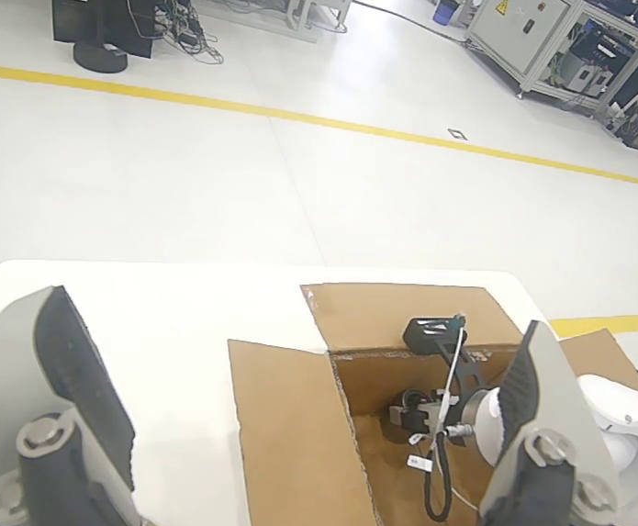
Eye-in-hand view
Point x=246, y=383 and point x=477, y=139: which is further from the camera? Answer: Point x=477, y=139.
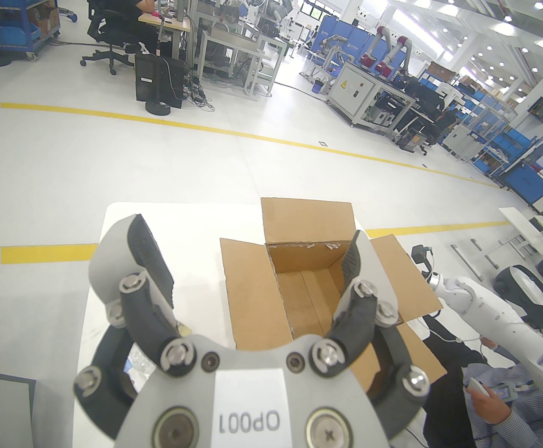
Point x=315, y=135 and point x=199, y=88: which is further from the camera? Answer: Point x=315, y=135.
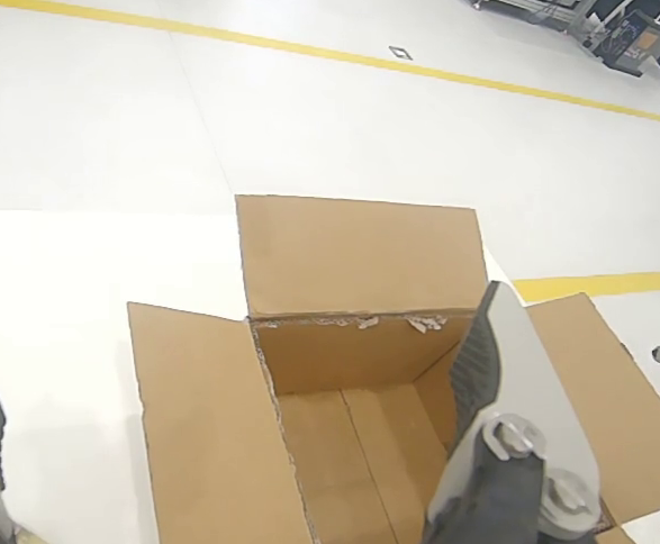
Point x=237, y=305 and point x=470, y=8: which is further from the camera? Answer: Point x=470, y=8.
